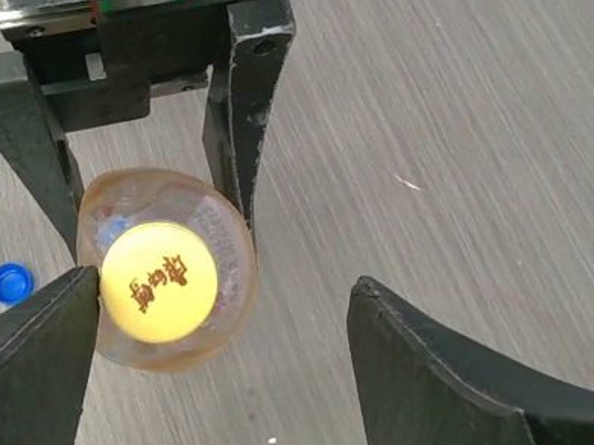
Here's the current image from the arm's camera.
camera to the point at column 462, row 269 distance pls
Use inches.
19.9 inches
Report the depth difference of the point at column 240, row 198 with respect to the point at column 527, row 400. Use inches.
6.4 inches
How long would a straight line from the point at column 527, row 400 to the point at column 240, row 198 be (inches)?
6.8 inches
